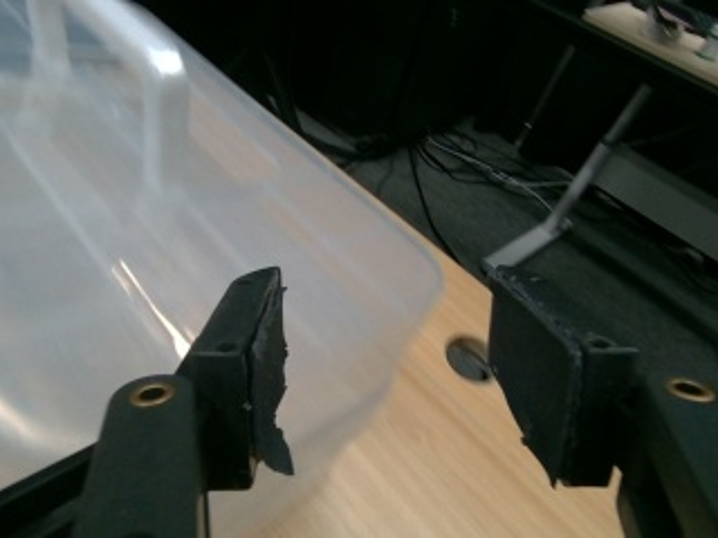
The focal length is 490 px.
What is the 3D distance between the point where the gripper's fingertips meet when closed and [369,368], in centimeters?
28.5

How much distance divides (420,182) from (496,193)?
0.31 metres

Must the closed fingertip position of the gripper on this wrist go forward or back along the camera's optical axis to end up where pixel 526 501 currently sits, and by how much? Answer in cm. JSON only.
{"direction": "forward", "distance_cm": 23.4}

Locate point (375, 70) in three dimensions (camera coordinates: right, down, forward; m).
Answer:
(0.053, -0.645, 1.584)

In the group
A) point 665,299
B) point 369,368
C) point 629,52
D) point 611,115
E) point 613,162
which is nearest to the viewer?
point 369,368

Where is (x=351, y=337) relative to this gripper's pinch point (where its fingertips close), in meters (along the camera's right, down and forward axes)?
(-0.013, 0.050, 0.289)

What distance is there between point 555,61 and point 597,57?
1065 millimetres

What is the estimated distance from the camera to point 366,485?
325mm

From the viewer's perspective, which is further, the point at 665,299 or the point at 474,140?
the point at 474,140

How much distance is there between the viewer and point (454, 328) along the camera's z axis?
444mm

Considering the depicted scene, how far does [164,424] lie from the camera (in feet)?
0.20

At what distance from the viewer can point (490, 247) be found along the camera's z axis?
5.326ft

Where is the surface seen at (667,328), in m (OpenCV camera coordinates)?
(0.973, 0.188, 1.557)

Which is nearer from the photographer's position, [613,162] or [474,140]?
[613,162]

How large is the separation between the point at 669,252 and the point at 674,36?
1.11m

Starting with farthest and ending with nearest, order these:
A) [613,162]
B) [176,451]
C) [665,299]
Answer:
[665,299] > [613,162] > [176,451]

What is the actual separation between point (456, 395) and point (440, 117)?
69.15 inches

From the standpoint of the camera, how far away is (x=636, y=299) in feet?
5.33

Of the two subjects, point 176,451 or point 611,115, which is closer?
point 176,451

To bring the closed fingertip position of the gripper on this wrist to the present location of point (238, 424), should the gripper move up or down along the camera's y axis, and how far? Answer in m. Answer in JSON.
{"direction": "down", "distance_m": 0.017}

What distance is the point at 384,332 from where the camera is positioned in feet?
1.36

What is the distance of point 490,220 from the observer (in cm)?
172.9

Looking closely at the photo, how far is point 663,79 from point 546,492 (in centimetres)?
84.5

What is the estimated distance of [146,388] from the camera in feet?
0.22

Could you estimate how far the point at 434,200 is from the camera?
1.73 metres

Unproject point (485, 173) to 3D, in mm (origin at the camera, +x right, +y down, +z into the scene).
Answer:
(496, -375, 1929)

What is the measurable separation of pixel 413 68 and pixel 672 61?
798mm
